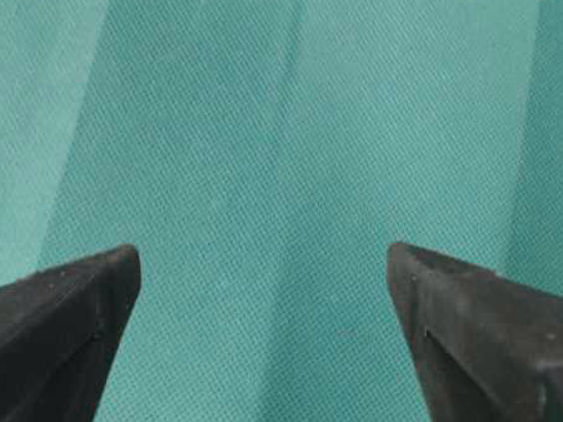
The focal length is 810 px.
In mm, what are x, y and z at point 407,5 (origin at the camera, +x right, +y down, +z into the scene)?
(39, -64, 255)

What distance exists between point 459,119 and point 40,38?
0.126 metres

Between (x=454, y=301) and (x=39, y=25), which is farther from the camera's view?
(x=39, y=25)

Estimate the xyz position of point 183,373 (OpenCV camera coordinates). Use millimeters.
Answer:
(-27, 44, 221)

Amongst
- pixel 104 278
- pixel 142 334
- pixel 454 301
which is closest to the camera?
pixel 454 301

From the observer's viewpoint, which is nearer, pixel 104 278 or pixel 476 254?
pixel 104 278

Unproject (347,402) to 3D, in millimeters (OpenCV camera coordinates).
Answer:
(18, 54, 226)

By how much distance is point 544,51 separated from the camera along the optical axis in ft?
0.848

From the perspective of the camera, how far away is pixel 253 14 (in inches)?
9.70

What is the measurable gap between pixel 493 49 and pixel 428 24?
0.022 meters

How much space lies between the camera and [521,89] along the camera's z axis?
25.5 cm

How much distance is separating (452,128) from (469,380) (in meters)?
0.135

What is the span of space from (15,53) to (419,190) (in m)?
0.124

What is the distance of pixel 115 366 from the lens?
0.218 m

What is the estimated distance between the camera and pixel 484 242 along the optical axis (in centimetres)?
24.2

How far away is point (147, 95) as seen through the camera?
0.235 metres

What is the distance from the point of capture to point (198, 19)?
243mm

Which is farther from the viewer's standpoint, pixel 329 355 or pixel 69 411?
pixel 329 355

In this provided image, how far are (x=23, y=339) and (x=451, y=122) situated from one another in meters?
0.174

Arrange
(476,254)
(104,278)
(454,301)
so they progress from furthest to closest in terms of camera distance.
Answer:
(476,254)
(104,278)
(454,301)

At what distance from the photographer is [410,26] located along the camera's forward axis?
253 mm

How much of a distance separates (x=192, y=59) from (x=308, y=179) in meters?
0.049

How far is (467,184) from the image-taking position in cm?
24.5
